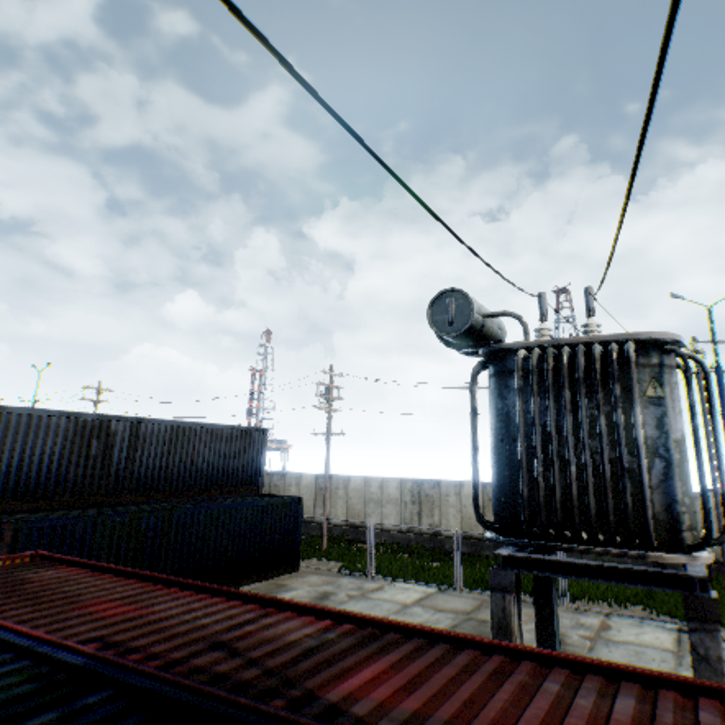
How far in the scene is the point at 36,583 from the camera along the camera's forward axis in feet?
27.0

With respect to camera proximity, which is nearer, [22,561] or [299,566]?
[22,561]

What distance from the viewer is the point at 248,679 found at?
196 inches

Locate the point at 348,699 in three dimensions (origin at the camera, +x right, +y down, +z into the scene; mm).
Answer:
(-103, 2739, 4639)

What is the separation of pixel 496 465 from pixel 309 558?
2113 centimetres

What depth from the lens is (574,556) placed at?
2609cm

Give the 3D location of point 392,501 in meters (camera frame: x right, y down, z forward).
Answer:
(1.83, 7.90, 31.53)

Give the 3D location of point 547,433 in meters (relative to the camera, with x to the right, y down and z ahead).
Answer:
(2.63, 0.98, 7.53)

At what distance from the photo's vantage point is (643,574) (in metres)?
6.13

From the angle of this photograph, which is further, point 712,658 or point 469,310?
point 469,310

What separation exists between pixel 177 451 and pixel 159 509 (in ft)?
13.3

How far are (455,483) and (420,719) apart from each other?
85.7 ft

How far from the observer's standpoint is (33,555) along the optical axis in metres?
9.84

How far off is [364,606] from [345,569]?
15.7ft

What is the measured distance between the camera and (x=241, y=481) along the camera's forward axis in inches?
965

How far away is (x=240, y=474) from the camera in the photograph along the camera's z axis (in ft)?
80.1

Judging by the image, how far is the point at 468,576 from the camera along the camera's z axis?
73.7ft

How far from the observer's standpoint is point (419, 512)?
30.6 meters

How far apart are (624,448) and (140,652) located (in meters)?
5.77

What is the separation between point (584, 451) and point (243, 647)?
14.8ft

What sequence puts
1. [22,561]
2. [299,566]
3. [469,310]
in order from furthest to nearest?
[299,566]
[22,561]
[469,310]

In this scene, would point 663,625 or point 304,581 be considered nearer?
point 663,625

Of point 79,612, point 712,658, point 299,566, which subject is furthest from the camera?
point 299,566
